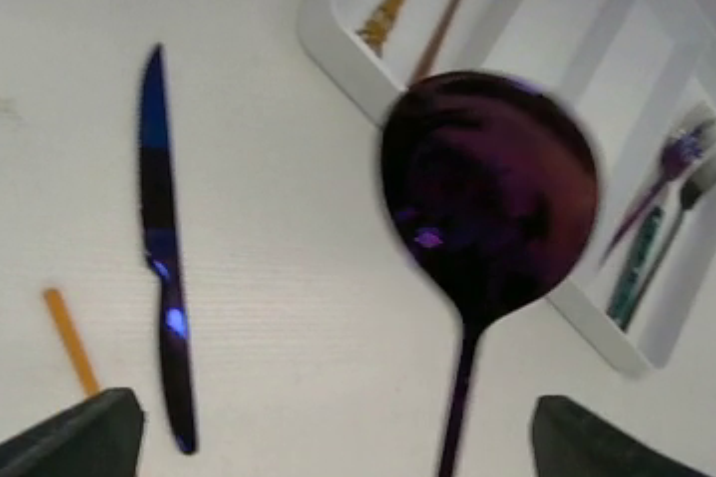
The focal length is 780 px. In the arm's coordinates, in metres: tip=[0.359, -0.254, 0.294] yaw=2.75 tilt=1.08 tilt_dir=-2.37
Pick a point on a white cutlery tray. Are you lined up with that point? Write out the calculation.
White cutlery tray: at (336, 38)
Spot straight below the gripper: (20, 382)
Offset right in the picture ≈ 0.149 m
Offset up in the picture ≈ 0.188 m
Picture right, in the arm's axes = (cos(yaw), sin(yaw)) = (cos(2.75), sin(2.75)) = (-0.924, 0.382)
Picture up, in the arm's axes = (-sin(yaw), cos(yaw)) = (-0.382, -0.924)
Move = offset right × picture right + offset up × picture up = 0.149 × (-0.924, 0.382) + 0.188 × (-0.382, -0.924) = (-0.209, -0.117) m
New position = tip + move = (0.359, -0.254) + (-0.209, -0.117) = (0.150, -0.371) m
Length of the move = √((-0.209)² + (-0.117)²) = 0.240 m
Lined up (within 0.02 m)? 0.240 ≥ 0.02, so no
